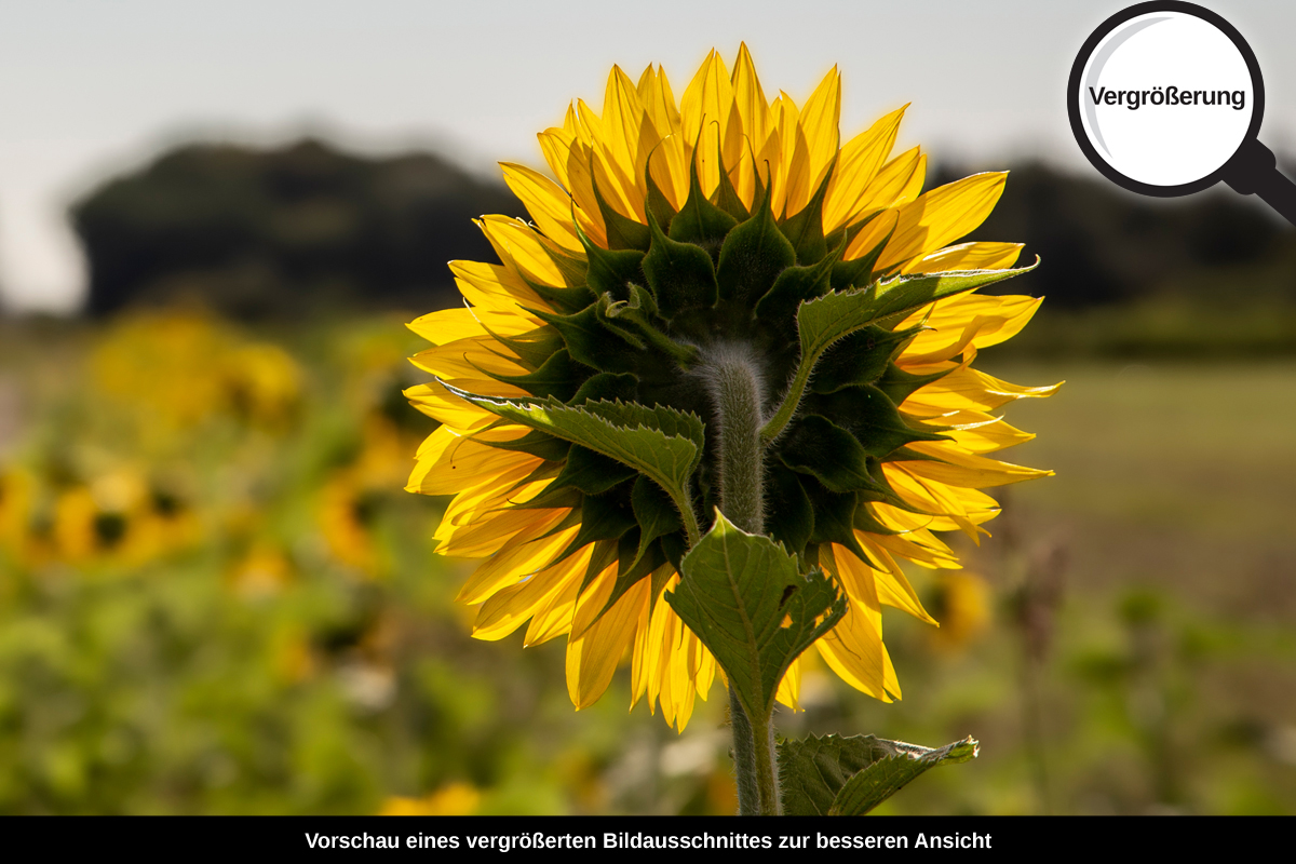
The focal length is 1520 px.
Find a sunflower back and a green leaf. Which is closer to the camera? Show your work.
Sunflower back: at (656, 358), depth ≈ 44.5 cm
Green leaf: at (617, 435), depth ≈ 37.5 cm
Compare the depths: 37.5 < 44.5
Answer: green leaf
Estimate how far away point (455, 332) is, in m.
0.501
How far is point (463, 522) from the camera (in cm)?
49.1
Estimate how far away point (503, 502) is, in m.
0.482
